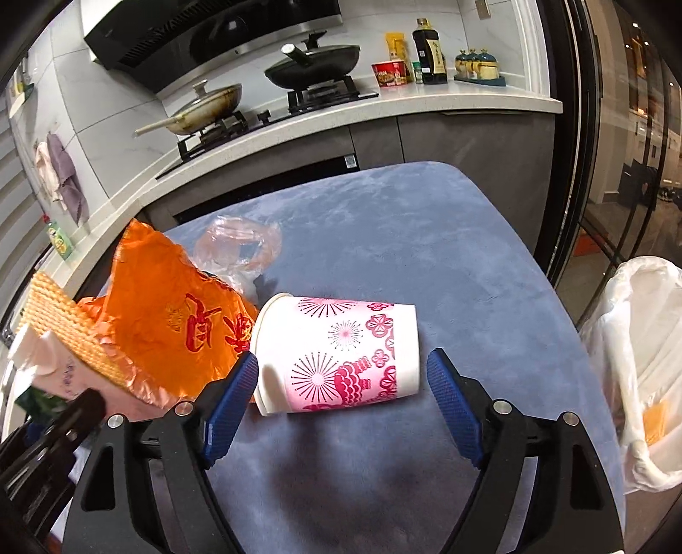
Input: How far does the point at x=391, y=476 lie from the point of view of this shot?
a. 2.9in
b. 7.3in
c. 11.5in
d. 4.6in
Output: d
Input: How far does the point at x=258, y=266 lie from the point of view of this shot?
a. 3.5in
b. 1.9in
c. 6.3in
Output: c
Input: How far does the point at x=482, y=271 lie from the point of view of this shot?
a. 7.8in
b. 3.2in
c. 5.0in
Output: a
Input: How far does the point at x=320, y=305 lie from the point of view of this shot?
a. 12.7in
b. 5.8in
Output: b
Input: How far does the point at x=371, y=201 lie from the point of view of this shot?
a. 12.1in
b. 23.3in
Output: a
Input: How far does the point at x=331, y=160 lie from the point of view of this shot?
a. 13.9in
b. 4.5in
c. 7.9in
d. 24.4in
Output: d
